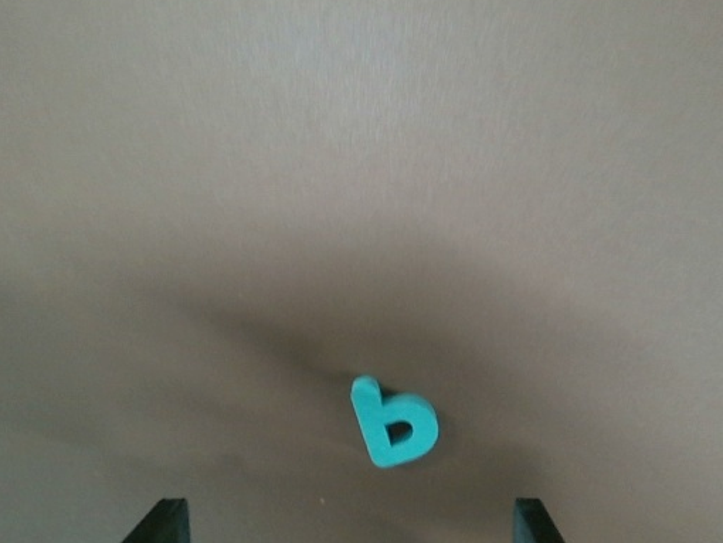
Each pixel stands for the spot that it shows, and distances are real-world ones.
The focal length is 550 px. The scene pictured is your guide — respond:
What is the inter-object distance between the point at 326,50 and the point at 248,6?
26 mm

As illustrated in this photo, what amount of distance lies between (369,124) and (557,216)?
2.68 inches

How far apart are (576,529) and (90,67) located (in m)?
0.229

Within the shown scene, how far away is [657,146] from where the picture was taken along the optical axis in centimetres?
17.4

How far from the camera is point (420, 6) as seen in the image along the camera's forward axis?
168 millimetres

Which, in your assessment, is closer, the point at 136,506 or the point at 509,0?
the point at 509,0

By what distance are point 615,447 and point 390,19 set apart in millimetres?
165

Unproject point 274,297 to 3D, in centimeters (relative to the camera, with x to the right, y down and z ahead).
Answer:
(-2.9, 0.9, 18.4)

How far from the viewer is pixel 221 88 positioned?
173 mm

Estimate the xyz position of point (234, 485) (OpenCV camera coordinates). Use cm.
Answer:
(-4.6, 7.7, 19.6)

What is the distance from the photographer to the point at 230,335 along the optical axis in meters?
0.186

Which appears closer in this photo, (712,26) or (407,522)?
(712,26)

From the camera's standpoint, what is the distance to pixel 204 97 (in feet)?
0.568

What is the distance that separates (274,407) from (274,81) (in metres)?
0.107

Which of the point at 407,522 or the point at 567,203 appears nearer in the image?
the point at 567,203

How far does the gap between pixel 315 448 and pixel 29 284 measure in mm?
110

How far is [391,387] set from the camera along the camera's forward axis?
0.189 metres

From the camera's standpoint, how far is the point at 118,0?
6.65 inches

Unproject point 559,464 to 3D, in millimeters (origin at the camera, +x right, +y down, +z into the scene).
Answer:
(73, 71, 194)

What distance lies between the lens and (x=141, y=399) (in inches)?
7.48

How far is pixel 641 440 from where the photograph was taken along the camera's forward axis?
0.630 ft
